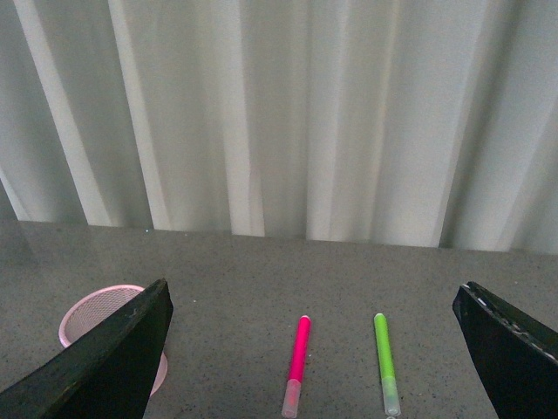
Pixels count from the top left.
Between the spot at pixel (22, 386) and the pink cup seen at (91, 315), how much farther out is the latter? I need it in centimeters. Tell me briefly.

Close to 32.4 cm.

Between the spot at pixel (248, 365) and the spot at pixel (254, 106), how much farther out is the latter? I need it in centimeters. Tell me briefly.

Close to 12.4 cm.

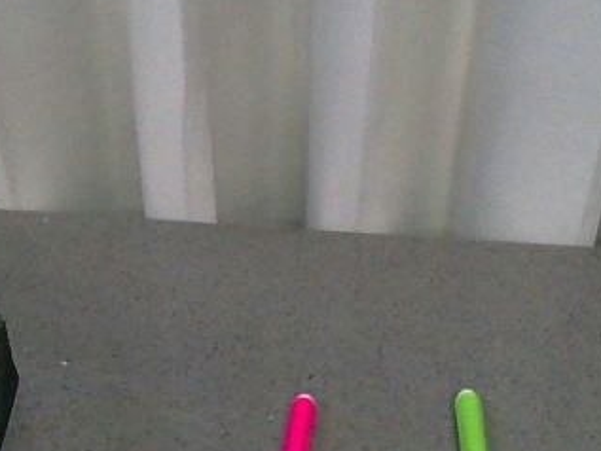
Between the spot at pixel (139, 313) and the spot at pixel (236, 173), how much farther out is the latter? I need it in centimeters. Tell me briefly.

Close to 10.2 cm.

